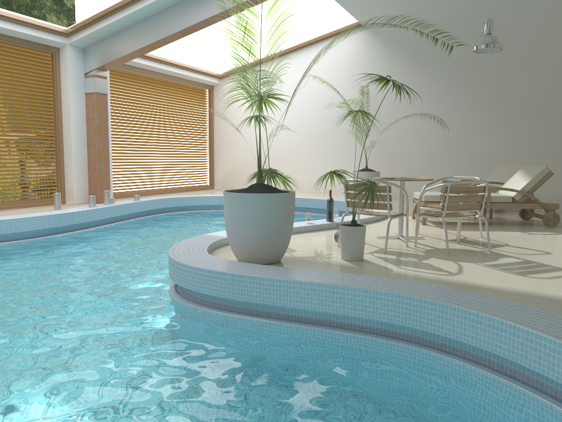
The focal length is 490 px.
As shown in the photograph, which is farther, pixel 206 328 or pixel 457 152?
pixel 457 152

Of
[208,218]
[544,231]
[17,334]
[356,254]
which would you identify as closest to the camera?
[17,334]

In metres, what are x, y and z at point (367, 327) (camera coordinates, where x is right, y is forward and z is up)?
(0.61, 3.40, -0.81)

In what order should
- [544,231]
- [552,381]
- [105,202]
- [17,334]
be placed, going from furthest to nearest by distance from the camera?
1. [105,202]
2. [544,231]
3. [17,334]
4. [552,381]

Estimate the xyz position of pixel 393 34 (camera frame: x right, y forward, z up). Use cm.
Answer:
(274, 1183, 429)

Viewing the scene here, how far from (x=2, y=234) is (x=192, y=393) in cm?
554

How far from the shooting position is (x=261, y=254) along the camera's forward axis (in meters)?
4.26

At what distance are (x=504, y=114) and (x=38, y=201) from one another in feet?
32.7

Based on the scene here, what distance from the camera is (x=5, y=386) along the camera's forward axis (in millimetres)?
2566

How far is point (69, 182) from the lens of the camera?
31.4 feet

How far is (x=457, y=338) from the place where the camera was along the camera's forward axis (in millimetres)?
2900

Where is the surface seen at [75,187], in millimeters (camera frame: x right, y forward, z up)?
(-4044, 9576, 470)

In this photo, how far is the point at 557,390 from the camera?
8.15ft

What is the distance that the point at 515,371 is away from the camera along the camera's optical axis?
2710 mm

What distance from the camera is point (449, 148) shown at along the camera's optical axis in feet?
37.8

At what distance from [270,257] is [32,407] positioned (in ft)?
7.57

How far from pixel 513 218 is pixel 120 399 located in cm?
716

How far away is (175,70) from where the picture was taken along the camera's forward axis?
1217cm

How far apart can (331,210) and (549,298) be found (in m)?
3.56

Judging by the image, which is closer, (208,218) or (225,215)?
(225,215)

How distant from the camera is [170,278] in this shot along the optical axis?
427cm

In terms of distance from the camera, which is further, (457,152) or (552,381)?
(457,152)

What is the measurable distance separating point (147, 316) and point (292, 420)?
5.93 feet
